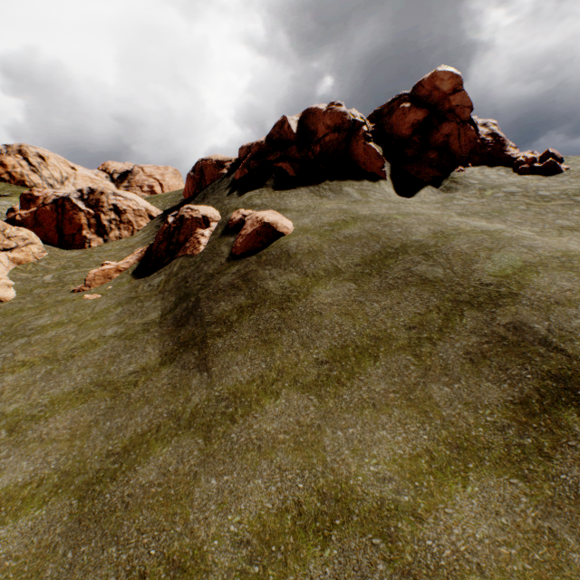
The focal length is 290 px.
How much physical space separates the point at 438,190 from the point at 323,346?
17.9 metres

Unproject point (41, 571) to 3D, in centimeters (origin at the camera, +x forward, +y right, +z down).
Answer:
(573, -492, 556)

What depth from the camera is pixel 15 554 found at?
6.08 metres

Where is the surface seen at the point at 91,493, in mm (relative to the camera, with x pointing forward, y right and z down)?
(6770, -4622, 4749)

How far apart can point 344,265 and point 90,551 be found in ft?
34.6

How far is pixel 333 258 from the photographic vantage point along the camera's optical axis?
11953 millimetres

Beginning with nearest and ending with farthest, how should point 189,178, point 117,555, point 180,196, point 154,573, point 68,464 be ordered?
point 154,573, point 117,555, point 68,464, point 189,178, point 180,196

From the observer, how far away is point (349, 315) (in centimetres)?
974

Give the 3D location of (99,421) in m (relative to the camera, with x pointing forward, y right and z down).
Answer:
(8.67, -5.70, 3.94)

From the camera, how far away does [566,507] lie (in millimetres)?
5242

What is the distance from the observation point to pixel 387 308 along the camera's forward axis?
32.2ft

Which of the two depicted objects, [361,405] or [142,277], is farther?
[142,277]

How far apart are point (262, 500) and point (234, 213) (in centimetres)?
1438

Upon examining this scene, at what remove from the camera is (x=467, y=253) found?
35.7 feet

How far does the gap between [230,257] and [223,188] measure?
12.2m

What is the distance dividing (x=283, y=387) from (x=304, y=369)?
844 mm

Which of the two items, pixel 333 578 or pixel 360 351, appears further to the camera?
pixel 360 351

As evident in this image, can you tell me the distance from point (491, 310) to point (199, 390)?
9.03 meters

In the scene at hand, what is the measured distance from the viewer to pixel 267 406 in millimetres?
7656

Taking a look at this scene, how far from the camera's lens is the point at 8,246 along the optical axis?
22047 millimetres

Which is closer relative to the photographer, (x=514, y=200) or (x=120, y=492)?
(x=120, y=492)

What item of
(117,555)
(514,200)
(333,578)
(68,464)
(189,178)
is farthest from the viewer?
(189,178)

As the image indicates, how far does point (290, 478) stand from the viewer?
616 cm
